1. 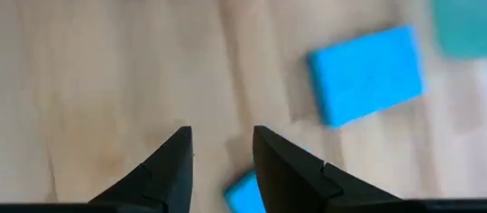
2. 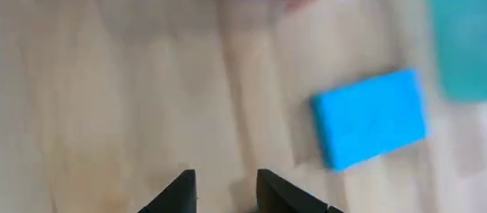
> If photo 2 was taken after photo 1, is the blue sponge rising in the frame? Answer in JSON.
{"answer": "no"}
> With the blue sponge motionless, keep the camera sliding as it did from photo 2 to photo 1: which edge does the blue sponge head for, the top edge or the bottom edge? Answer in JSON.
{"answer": "the top edge"}
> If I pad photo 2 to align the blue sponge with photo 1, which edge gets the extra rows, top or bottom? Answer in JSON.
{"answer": "bottom"}
